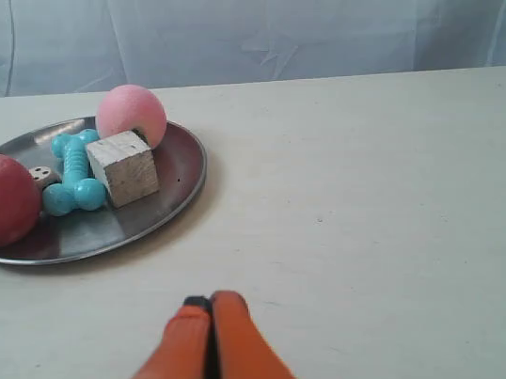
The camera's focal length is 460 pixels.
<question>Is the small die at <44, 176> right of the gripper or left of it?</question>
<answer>Left</answer>
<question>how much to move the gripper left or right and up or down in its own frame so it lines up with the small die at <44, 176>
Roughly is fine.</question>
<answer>0.16 meters left, 0.06 meters down</answer>
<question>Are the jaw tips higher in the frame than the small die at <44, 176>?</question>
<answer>No</answer>
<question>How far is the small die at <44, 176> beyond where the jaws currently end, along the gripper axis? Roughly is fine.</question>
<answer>~0.33 meters</answer>
